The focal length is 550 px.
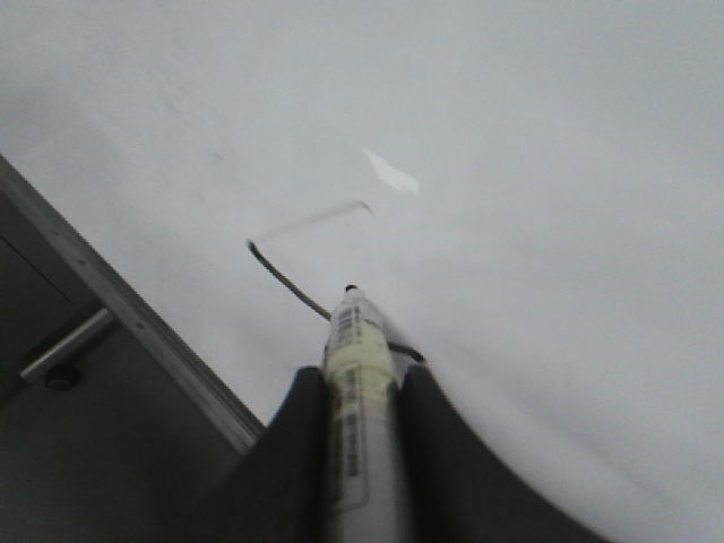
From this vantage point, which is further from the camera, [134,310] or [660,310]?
[134,310]

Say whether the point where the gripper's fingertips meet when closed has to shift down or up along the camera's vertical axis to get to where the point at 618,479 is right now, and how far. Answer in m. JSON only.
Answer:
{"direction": "down", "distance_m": 0.034}

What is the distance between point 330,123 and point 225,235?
0.078 metres

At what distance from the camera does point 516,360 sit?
185 mm

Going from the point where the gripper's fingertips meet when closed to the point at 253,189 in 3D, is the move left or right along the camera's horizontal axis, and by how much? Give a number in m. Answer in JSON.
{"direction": "left", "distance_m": 0.051}

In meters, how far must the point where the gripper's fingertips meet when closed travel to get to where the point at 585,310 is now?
0.087

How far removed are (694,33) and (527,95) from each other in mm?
46

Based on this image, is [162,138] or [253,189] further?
[162,138]

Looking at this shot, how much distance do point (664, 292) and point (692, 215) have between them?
0.074 ft

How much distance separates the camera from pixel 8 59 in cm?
36.6

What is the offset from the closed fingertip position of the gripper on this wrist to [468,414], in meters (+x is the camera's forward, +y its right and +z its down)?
(0.080, 0.036, 0.023)

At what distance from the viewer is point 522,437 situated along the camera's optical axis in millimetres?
186

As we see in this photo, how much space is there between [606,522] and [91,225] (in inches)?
11.49

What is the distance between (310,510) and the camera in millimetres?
74

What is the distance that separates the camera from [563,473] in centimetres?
17.8

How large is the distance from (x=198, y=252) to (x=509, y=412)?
6.51 inches

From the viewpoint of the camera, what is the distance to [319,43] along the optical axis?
8.85 inches

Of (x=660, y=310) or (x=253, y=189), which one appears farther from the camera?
(x=253, y=189)

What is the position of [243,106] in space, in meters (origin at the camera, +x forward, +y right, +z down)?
(0.251, -0.055, -0.069)

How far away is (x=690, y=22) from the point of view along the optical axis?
15.0 centimetres

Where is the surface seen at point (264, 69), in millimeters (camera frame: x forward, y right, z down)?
(243, -45, -83)

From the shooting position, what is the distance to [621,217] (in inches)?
6.42

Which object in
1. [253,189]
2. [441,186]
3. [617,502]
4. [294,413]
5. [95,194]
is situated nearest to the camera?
[294,413]

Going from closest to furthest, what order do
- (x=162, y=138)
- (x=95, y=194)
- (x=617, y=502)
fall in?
1. (x=617, y=502)
2. (x=162, y=138)
3. (x=95, y=194)

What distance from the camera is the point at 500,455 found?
0.191 meters

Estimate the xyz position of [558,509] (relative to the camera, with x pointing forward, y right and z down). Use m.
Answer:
(0.066, 0.023, 0.029)

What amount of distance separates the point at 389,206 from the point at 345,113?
42 millimetres
